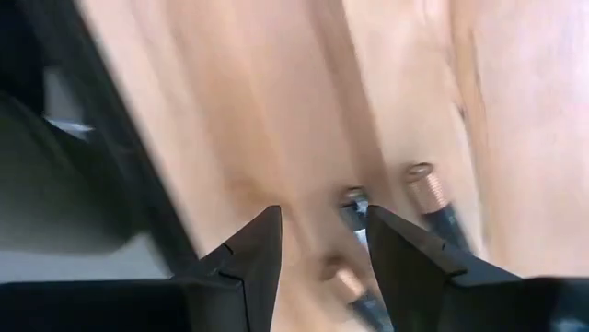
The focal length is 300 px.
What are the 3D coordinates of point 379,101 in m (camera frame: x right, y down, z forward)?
(0.032, -0.027, 0.121)

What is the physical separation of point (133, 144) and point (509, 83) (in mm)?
158

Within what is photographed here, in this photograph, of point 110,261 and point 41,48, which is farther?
point 110,261

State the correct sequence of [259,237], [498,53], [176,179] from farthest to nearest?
[176,179] → [498,53] → [259,237]

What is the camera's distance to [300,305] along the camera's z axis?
0.155 metres

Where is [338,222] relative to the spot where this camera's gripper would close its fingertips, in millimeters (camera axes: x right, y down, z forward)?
(7, 7, 30)

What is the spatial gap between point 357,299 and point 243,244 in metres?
0.099

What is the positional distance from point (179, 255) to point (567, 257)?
0.186 meters

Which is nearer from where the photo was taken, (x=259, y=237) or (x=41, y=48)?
(x=259, y=237)

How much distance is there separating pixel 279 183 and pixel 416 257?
7.5cm

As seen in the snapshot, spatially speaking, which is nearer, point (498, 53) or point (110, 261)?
point (498, 53)

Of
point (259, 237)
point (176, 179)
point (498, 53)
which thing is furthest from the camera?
point (176, 179)

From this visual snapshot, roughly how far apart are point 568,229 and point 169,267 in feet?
0.625

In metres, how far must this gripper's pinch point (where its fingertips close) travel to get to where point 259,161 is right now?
0.042

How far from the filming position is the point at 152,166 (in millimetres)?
134

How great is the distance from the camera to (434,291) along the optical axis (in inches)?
2.47

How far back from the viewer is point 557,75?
115 mm

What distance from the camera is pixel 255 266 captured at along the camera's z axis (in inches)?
2.54

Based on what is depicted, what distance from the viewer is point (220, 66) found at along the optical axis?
0.120 m

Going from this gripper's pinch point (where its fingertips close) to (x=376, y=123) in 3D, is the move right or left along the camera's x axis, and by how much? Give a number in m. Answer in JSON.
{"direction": "right", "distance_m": 0.021}

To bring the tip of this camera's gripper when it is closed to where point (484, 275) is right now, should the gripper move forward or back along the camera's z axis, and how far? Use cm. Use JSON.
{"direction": "back", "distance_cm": 5.0}

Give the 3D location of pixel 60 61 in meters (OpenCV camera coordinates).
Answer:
(-0.098, -0.043, 0.121)

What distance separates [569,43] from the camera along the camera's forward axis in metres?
0.111

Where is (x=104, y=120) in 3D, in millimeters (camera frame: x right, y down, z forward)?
(-84, -20, 127)

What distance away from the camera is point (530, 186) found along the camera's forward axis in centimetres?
12.9

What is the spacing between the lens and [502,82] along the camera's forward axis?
0.116m

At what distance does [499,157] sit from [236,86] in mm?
114
